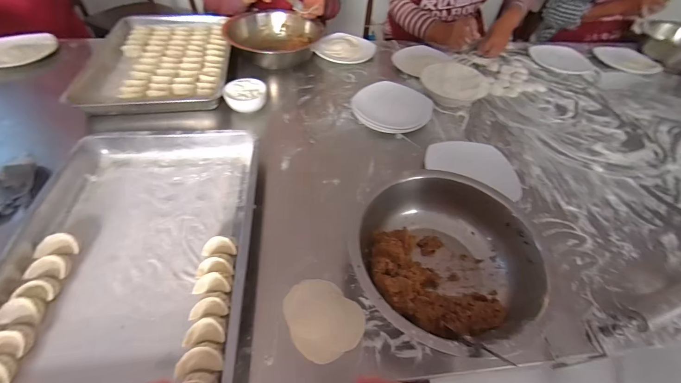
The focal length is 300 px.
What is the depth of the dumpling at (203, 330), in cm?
39.5
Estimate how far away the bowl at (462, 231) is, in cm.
43.9
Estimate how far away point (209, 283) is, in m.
0.423
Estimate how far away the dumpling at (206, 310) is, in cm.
41.4
